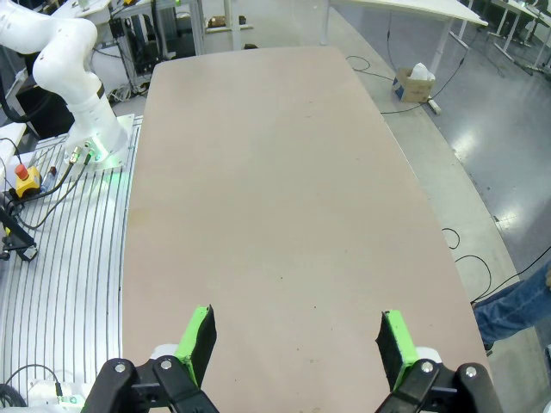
camera-nearest of the spot at pixel x=409, y=96 and the spot at pixel x=450, y=76: The spot at pixel x=409, y=96.
the spot at pixel x=523, y=168 depth (from camera): 6.3 feet.
the spot at pixel x=343, y=73 distance from lens: 2.8 feet.
the spot at pixel x=479, y=159 z distance from camera: 6.4 feet.
the spot at pixel x=343, y=73–the spot at pixel x=409, y=96 distance: 5.6 feet.
depth at the spot at pixel x=182, y=212: 1.9 feet.
